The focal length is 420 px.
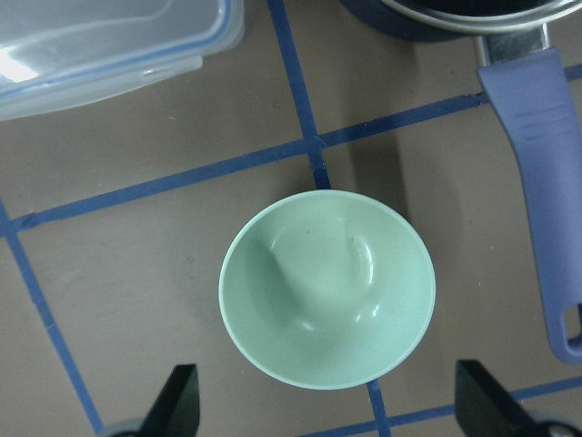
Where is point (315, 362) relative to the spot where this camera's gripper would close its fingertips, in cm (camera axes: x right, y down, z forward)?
(0.4, 4.1, 13.1)

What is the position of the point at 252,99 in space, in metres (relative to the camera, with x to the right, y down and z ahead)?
(-0.027, -0.081, 0.285)

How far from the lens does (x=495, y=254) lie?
0.307 metres

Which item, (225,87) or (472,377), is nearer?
(472,377)

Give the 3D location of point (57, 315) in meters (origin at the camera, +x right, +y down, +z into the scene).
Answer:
(-0.186, 0.076, 0.334)

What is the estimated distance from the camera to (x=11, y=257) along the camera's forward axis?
1.054 feet

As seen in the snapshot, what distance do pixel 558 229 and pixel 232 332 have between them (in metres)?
0.192

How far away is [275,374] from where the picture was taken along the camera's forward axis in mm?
277

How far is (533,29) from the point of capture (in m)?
0.193

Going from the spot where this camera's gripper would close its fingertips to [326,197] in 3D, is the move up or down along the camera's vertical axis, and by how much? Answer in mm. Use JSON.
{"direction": "up", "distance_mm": 72}

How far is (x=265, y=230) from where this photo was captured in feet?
0.960

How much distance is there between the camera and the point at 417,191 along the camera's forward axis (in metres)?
0.297

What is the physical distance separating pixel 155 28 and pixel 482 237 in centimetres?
25.0

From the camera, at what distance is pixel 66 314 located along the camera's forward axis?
0.333 m

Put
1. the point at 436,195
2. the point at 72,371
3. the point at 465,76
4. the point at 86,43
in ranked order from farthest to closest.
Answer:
1. the point at 72,371
2. the point at 436,195
3. the point at 465,76
4. the point at 86,43

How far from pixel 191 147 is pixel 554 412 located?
1.164 feet

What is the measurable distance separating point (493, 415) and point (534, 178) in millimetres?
128

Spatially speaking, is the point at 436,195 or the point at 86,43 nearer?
the point at 86,43

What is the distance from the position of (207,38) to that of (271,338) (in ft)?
0.639

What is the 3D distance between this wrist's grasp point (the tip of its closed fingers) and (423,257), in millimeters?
117

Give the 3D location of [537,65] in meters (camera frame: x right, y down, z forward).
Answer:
(0.115, -0.073, 0.197)

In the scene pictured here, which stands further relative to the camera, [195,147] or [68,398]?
[68,398]

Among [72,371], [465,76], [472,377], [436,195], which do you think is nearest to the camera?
[472,377]

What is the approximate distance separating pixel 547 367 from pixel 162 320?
30.6 cm

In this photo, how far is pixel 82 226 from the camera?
1.026ft

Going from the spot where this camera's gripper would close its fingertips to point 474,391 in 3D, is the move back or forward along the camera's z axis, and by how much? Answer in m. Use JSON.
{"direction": "back", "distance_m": 0.031}

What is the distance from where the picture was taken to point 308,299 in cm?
31.8
